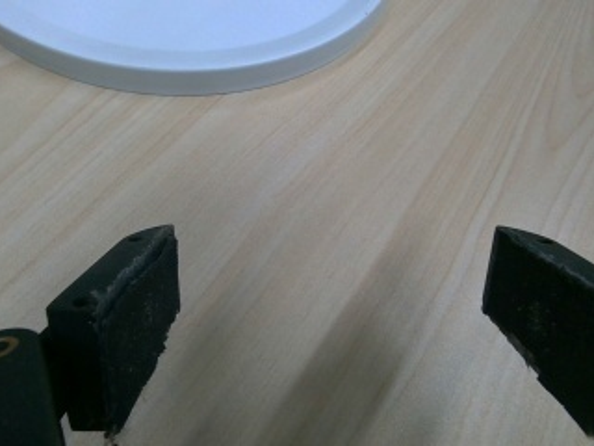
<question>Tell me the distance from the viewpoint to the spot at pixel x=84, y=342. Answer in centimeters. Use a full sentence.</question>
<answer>The spot at pixel x=84, y=342 appears at a camera distance of 6.2 centimeters.</answer>
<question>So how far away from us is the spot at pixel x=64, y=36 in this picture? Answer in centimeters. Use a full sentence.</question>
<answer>Seen from the camera, the spot at pixel x=64, y=36 lies at a depth of 14.5 centimeters.</answer>
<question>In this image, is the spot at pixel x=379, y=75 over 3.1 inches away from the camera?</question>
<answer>yes</answer>
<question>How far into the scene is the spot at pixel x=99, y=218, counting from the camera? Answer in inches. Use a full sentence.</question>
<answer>Measured from the camera, the spot at pixel x=99, y=218 is 5.0 inches away.</answer>
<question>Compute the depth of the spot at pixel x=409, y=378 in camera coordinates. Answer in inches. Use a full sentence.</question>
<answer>The camera is separated from the spot at pixel x=409, y=378 by 4.7 inches.</answer>
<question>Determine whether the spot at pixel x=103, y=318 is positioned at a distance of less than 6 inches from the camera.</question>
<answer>yes</answer>
